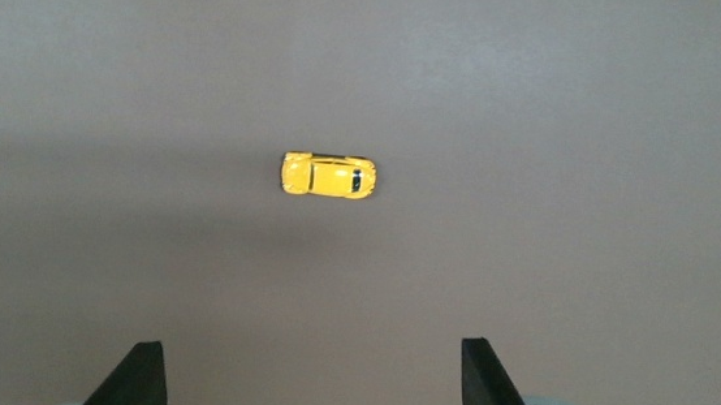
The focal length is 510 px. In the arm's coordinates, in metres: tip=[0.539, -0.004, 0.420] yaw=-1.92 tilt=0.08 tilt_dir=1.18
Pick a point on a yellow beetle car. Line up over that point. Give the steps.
Yellow beetle car: pixel (309, 173)
Going straight down, the gripper lands at: (363, 178)
Gap right in the picture ≈ -0.059 m
Gap up in the picture ≈ 0.006 m
Picture right, in the arm's axes = (cos(yaw), sin(yaw)) = (cos(-1.92), sin(-1.92)) = (-0.342, -0.940)
Picture up, in the arm's axes = (-sin(yaw), cos(yaw)) = (0.940, -0.342)
Move = gap right · picture right + gap up · picture up = -0.059 · (-0.342, -0.940) + 0.006 · (0.940, -0.342) = (0.026, 0.053) m
Target = tip + move = (0.539, -0.004) + (0.026, 0.053) = (0.565, 0.049) m
Length of the move = √(0.026² + 0.053²) = 0.059 m
Lined up before moving (within 0.02 m)? 0.059 ≥ 0.02, so no
